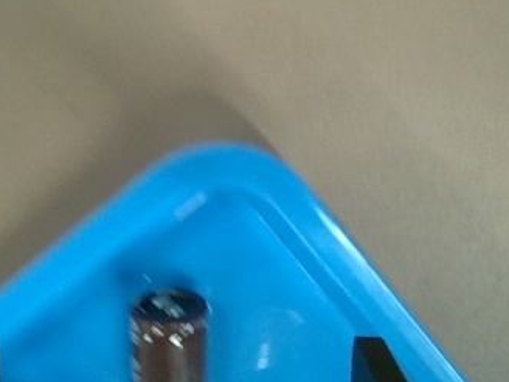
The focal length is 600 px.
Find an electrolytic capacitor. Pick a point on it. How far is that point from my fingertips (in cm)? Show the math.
Where the fingertips would meet: at (175, 369), depth ~ 16.4 cm
Electrolytic capacitor: at (169, 376), depth ~ 21.9 cm
Forward = object depth - fingertip depth = 21.9 - 16.4 = 5.5 cm
Right of the fingertips ~ -0.5 cm
Down from the fingertips ~ 2.3 cm
Distance = sqrt(forward**2 + right**2 + down**2) = sqrt(5.5**2 + (-0.5)**2 + 2.3**2) = 6.0 cm
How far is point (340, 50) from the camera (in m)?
0.224
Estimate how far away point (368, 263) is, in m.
0.209
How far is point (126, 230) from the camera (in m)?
0.208
